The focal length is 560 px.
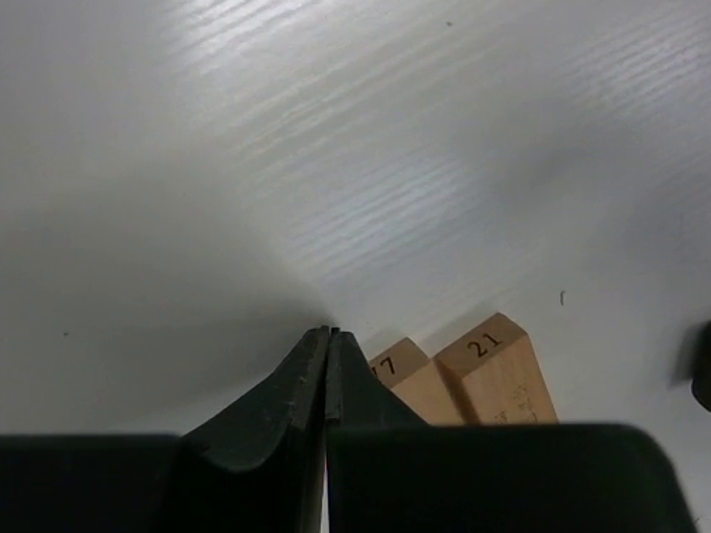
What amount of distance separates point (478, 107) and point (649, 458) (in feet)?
0.402

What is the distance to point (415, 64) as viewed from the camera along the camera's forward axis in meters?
0.132

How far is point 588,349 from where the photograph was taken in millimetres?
197

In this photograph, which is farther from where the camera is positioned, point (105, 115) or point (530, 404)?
point (530, 404)

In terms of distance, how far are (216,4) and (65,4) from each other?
2.8 centimetres

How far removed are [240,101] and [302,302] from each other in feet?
0.173

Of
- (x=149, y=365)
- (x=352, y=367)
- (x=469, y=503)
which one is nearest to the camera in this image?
(x=469, y=503)

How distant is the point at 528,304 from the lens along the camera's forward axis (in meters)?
0.177

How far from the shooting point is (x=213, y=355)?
0.463ft

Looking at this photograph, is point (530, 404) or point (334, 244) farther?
point (530, 404)

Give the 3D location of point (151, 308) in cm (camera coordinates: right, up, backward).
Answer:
(-4.8, -1.0, -13.0)

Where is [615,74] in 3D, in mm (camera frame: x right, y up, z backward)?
(73, 54, -155)

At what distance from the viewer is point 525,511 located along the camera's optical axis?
0.030m

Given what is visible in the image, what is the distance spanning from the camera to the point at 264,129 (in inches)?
4.90

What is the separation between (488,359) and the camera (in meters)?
0.160

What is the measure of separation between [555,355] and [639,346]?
0.041 meters

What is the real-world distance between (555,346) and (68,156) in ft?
0.513

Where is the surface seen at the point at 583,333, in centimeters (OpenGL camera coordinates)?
(7.9, -2.3, -19.2)

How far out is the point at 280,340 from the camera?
0.147m

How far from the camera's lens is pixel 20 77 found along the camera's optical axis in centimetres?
10.4

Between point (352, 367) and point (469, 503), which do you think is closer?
point (469, 503)

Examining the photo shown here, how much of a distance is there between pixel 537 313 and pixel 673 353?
0.079 m

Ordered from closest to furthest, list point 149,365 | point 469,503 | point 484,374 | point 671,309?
point 469,503 < point 149,365 < point 484,374 < point 671,309
